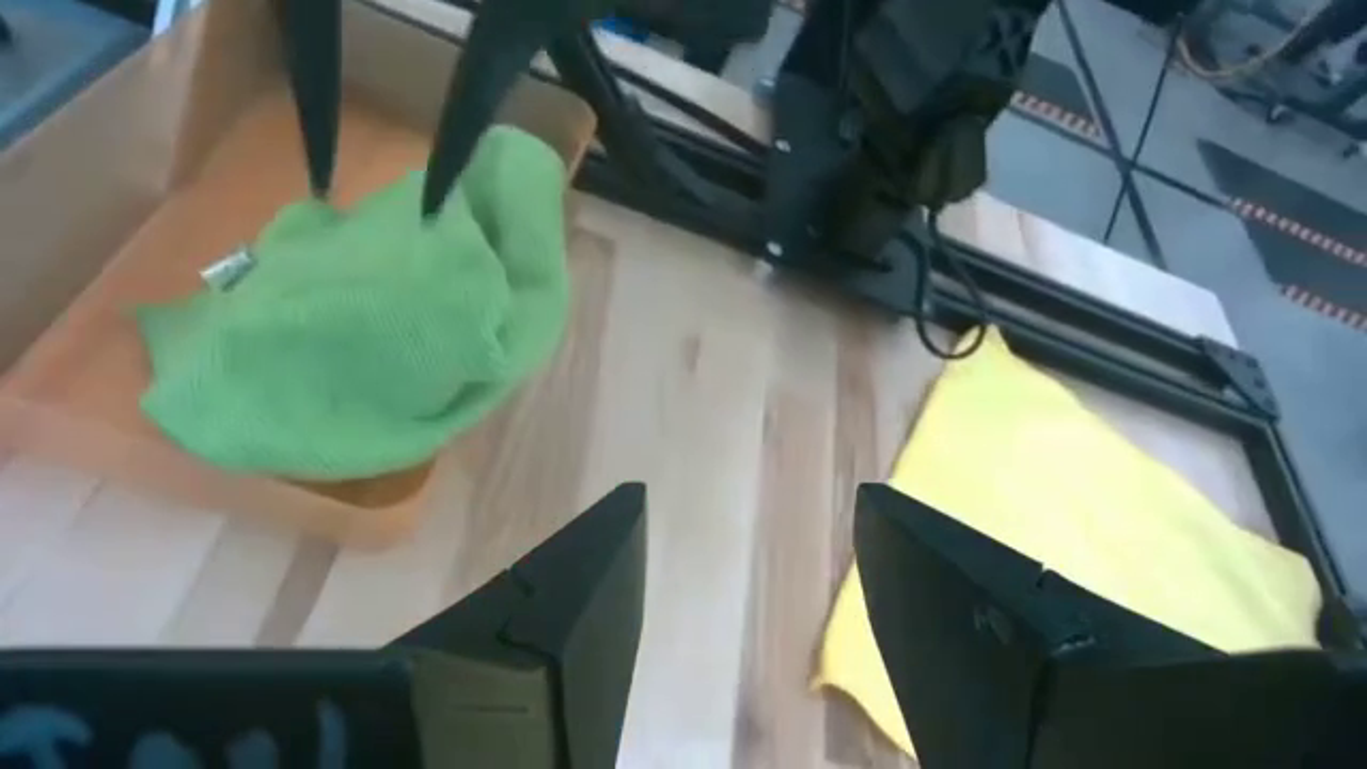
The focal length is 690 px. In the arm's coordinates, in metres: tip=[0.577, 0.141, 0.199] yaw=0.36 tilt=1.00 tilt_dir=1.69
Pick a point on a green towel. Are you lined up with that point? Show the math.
Green towel: at (330, 364)
Going straight down, the gripper lands at: (525, 711)
Error right in the image: about -0.093 m
Error up in the image: about 0.092 m
Image right, in the arm's axes = (cos(yaw), sin(yaw)) = (cos(0.36), sin(0.36)) = (0.936, 0.352)
Image up, in the arm's axes = (-sin(yaw), cos(yaw)) = (-0.352, 0.936)
Move = error right * image right + error up * image up = -0.093 * (0.936, 0.352) + 0.092 * (-0.352, 0.936) = (-0.119, 0.053) m
New position = tip + move = (0.577, 0.141) + (-0.119, 0.053) = (0.458, 0.194) m
Length of the move = sqrt((-0.119)^2 + 0.053^2) = 0.130 m
Lined up (within 0.02 m)? 0.130 >= 0.02, so no
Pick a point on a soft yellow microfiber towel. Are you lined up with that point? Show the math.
Soft yellow microfiber towel: at (1017, 462)
Going straight down, the gripper lands at: (525, 711)
Error right in the image: about 0.289 m
Error up in the image: about 0.161 m
Image right, in the arm's axes = (cos(yaw), sin(yaw)) = (cos(0.36), sin(0.36)) = (0.936, 0.352)
Image up, in the arm's axes = (-sin(yaw), cos(yaw)) = (-0.352, 0.936)
Move = error right * image right + error up * image up = 0.289 * (0.936, 0.352) + 0.161 * (-0.352, 0.936) = (0.214, 0.252) m
New position = tip + move = (0.577, 0.141) + (0.214, 0.252) = (0.791, 0.393) m
Length of the move = sqrt(0.214^2 + 0.252^2) = 0.331 m
Lined up (within 0.02 m)? 0.331 >= 0.02, so no
